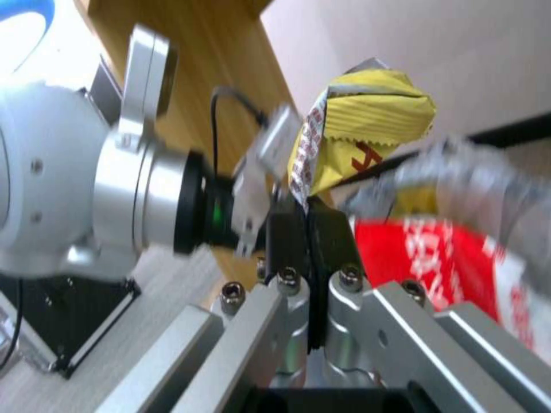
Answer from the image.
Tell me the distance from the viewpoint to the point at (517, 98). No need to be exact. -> 70 centimeters
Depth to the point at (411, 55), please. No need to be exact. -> 79 centimeters
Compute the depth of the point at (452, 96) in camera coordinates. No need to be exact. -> 78 centimeters
